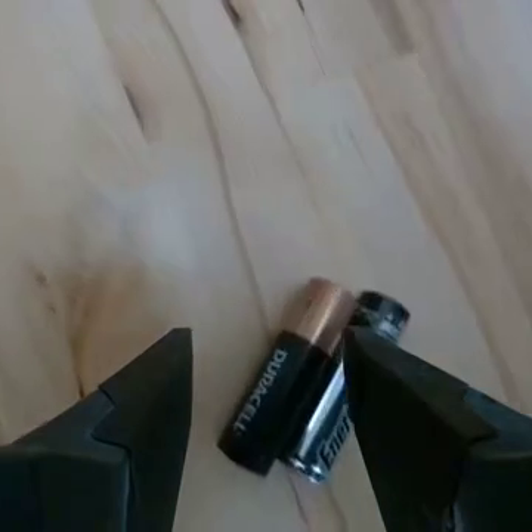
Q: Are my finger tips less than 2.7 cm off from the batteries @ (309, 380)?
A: Yes.
